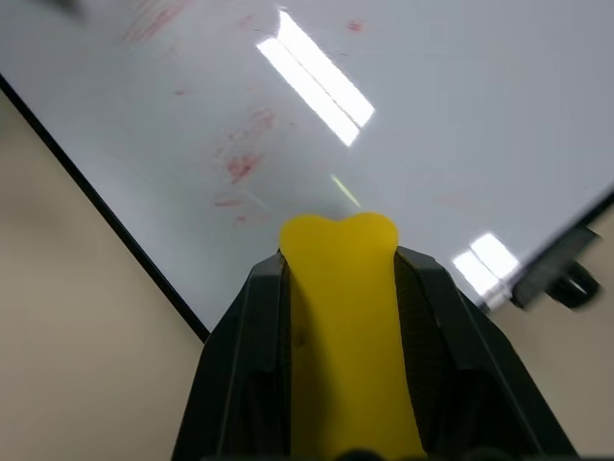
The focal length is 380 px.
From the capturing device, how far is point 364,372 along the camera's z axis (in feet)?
0.273

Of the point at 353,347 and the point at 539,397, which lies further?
the point at 353,347

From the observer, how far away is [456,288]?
0.244ft

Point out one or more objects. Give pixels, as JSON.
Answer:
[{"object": "drawings", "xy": [240, 165]}]

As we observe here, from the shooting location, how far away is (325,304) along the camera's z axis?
8.9 centimetres

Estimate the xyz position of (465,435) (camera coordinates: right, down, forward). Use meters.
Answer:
(0.029, 0.036, 0.065)

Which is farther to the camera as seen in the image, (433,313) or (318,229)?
(318,229)

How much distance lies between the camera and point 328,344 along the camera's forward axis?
0.086m

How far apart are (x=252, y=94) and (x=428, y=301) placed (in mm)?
107

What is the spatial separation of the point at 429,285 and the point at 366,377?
25 millimetres

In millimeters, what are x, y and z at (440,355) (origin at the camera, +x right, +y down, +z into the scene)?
(24, 22, 66)

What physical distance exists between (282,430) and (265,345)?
0.052 ft

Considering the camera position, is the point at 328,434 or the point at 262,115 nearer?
the point at 328,434

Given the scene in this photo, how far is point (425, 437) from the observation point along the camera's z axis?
0.072 m

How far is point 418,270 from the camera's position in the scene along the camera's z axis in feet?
0.260

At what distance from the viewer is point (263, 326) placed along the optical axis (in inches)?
2.68

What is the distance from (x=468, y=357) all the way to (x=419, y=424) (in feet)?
0.071

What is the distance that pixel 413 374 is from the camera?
3.09 inches
